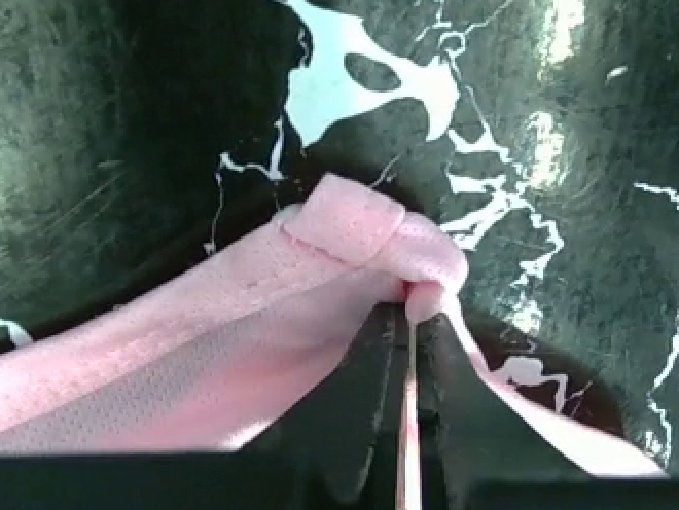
**Question:** Distance of the surface at (665, 457) from camera < 10 in? (Y/N)
**Answer:** Y

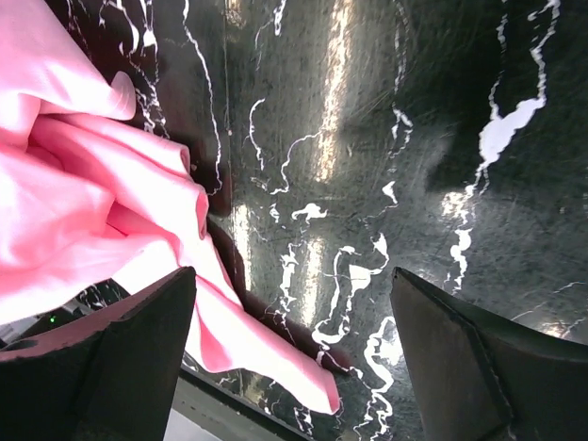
**Question:** Distance of the surface at (91, 122) from camera < 5 in? (Y/N)
**Answer:** N

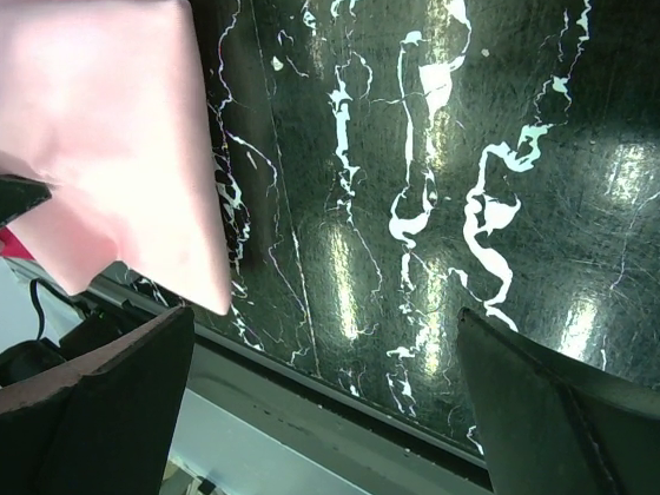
**Question:** Distance of the surface at (286, 439) from camera < 9.6 in? (Y/N)
**Answer:** N

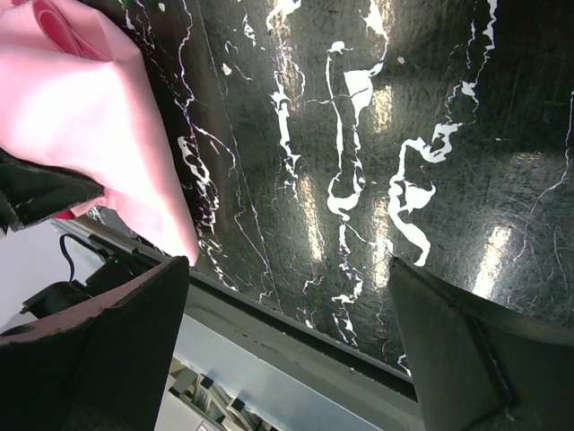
**Question:** Distance of the surface at (422, 118) from camera < 4.5 in? (Y/N)
**Answer:** N

